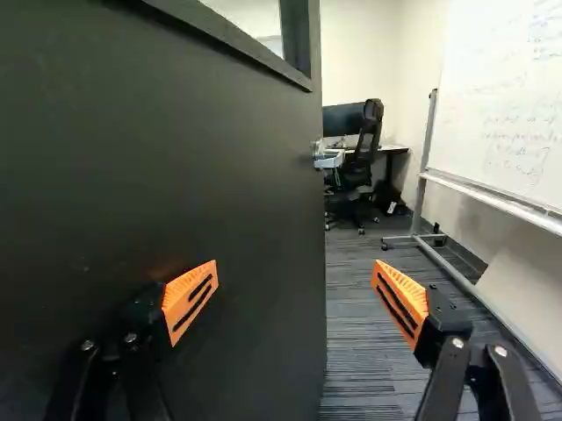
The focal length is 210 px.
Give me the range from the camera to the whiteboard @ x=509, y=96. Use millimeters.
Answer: 907 millimeters
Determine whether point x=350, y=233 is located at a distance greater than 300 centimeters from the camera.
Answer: no
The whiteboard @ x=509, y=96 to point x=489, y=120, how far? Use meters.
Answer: 0.135 meters
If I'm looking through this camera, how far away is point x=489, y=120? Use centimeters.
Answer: 102.8 centimeters
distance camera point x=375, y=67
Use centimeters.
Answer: 252.2 centimeters
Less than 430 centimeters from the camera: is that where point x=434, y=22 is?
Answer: yes
